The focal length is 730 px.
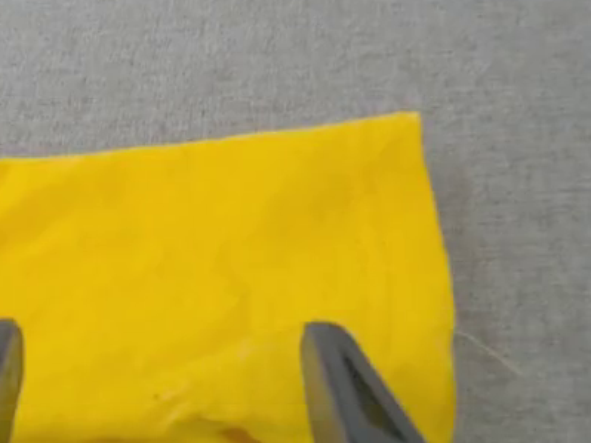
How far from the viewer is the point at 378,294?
16.4 cm

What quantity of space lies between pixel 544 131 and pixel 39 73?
0.162 meters

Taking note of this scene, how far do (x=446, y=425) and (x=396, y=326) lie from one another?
22mm

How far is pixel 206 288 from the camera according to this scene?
6.69 inches

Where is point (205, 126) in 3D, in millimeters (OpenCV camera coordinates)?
(-28, -29, 220)

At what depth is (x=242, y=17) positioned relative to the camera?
10.10 inches

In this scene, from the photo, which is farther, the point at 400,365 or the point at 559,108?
the point at 559,108

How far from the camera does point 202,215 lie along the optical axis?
181 millimetres

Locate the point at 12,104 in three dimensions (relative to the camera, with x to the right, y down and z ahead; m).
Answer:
(-0.096, -0.040, 0.238)

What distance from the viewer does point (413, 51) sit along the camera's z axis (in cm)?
23.4

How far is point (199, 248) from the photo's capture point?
177mm

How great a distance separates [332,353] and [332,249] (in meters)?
0.075

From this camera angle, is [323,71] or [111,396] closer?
[111,396]

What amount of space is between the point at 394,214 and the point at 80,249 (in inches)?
3.07

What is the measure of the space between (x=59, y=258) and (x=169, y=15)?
0.117 meters

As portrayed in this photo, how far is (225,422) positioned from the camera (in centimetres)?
14.8

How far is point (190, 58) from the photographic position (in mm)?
243

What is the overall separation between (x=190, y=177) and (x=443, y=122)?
0.073m

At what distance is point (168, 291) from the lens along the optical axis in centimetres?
17.1

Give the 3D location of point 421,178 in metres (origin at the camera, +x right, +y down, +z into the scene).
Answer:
(0.028, -0.010, 0.178)
